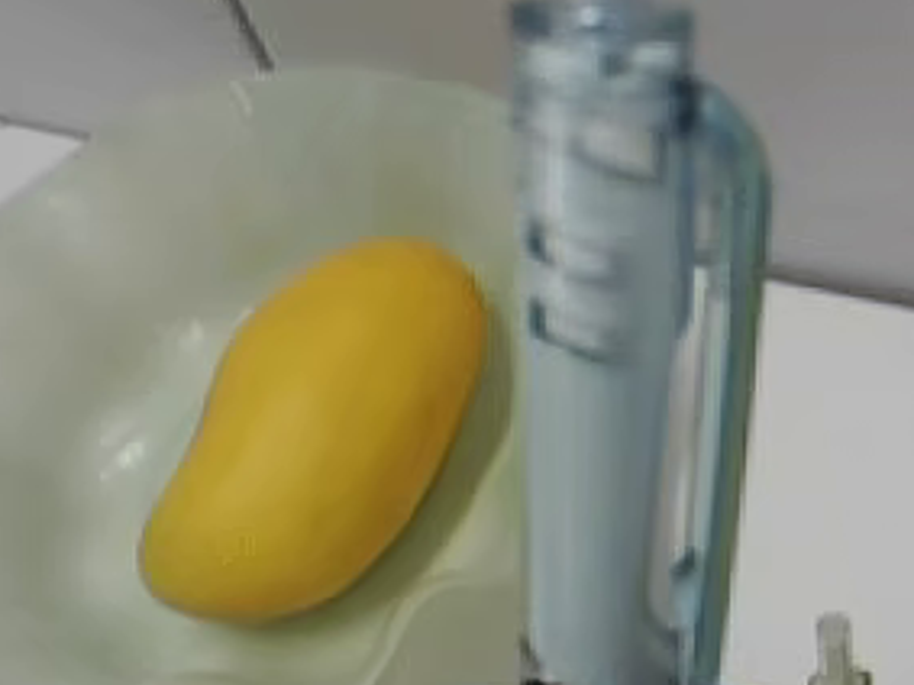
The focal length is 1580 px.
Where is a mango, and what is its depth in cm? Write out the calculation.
Pixel: (340, 392)
Endpoints: (237, 621), (409, 241)
Span in pixels = sqrt((409 - 237)^2 + (621 - 241)^2) = 417 px
Real span ≈ 11.2 cm
Distance from the camera = focal length * real span / span in pixels = 1580 * 11.2 / 417 = 42.4 cm
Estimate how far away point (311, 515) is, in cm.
39.7
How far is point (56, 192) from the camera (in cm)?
46.8
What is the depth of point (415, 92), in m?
0.441
